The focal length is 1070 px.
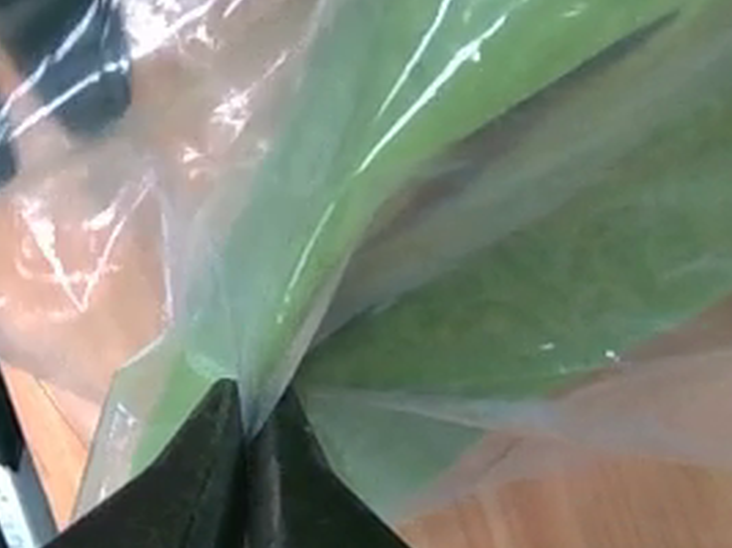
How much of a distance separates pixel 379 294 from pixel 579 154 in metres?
0.034

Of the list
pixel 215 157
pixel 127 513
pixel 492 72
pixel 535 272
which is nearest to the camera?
pixel 127 513

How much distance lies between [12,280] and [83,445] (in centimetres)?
4.2

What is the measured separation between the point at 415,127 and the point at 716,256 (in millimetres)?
50

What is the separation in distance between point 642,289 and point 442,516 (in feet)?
0.227

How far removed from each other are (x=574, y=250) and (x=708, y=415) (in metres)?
0.039

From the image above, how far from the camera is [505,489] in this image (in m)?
0.198

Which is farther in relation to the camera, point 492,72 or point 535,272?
point 535,272

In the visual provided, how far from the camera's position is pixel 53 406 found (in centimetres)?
24.9

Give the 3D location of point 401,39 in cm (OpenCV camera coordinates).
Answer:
(0.5, -3.1, 14.3)

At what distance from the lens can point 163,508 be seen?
97 mm

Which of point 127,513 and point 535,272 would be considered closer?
point 127,513

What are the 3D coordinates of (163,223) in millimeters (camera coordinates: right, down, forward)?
(-41, -10, 214)

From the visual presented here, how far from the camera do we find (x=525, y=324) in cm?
16.2

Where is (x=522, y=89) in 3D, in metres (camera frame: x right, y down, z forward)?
(0.020, -0.024, 0.141)

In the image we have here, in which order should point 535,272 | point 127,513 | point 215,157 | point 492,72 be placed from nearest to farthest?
1. point 127,513
2. point 492,72
3. point 535,272
4. point 215,157

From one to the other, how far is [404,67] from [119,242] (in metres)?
0.101

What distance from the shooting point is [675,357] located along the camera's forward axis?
0.569ft

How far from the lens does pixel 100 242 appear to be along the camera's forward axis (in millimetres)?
225

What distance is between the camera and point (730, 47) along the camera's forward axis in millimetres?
143

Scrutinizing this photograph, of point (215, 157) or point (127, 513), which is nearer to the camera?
point (127, 513)

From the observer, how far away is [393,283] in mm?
155

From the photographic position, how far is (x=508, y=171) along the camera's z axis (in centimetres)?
14.7
